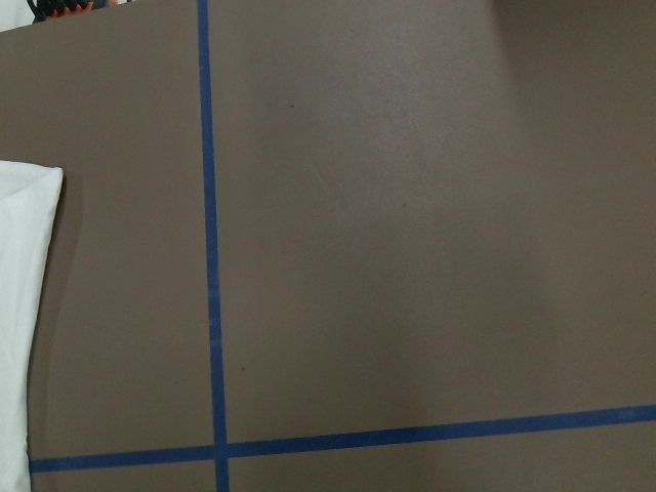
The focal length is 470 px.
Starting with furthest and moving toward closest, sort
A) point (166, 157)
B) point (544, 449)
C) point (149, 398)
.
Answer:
point (166, 157)
point (149, 398)
point (544, 449)

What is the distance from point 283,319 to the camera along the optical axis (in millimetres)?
361

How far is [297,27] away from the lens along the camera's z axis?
16.13 inches

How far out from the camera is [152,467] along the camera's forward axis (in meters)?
0.354

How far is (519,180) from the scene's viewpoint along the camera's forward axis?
35.4cm

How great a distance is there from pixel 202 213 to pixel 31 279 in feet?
0.511

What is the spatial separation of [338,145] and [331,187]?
3.6cm

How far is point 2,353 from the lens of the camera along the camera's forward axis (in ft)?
1.275

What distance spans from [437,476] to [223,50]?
38.0cm

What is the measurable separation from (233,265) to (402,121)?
0.580ft

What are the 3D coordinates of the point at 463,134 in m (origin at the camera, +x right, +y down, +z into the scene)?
(0.104, -0.085, 0.367)

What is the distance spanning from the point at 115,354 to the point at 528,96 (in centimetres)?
38.1

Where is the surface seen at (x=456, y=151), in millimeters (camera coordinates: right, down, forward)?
(98, -72, 366)

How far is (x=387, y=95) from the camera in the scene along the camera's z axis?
384 mm

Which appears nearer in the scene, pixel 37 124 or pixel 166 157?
pixel 166 157

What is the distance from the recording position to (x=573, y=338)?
12.85 inches

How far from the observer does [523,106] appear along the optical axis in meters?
0.364

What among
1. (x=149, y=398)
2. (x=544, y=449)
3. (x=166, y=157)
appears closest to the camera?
(x=544, y=449)

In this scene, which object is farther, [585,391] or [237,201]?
[237,201]

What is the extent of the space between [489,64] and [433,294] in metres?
0.189

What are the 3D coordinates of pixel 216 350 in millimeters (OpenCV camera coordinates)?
(-86, 81, 364)

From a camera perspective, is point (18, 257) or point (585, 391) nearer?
point (585, 391)

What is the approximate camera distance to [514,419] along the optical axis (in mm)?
322
